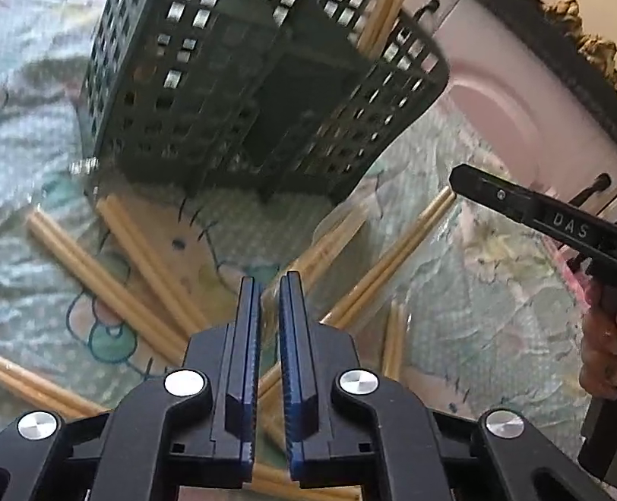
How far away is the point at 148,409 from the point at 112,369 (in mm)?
107

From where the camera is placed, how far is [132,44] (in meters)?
0.153

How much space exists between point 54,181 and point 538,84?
61.5cm

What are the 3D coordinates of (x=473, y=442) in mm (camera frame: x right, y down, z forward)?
(29, 34, 74)

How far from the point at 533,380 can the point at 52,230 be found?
0.329 metres

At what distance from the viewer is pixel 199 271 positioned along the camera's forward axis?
217 millimetres

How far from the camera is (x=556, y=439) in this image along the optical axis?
0.952 ft

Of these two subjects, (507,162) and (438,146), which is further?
(507,162)

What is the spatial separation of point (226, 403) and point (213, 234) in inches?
6.40

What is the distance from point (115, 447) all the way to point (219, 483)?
1.9 centimetres

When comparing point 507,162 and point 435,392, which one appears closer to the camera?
point 435,392

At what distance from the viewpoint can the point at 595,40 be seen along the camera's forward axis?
2.569 ft

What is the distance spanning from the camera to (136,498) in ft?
0.178

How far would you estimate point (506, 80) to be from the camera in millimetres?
609

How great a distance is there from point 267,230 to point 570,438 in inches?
11.04

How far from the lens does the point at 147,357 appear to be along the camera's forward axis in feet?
0.582

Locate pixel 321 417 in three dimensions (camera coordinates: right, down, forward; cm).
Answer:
(0.3, 3.0, 7.9)

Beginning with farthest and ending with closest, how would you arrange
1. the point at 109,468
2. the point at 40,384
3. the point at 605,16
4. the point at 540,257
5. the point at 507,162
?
the point at 605,16, the point at 507,162, the point at 540,257, the point at 40,384, the point at 109,468

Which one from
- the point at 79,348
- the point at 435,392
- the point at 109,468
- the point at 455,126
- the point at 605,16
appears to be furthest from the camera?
the point at 605,16

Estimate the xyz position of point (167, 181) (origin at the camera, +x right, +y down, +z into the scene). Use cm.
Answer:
(-7.4, -3.5, 23.6)

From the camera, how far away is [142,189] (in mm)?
225

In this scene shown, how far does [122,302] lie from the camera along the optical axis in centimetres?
18.2

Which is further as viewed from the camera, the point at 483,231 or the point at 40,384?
the point at 483,231
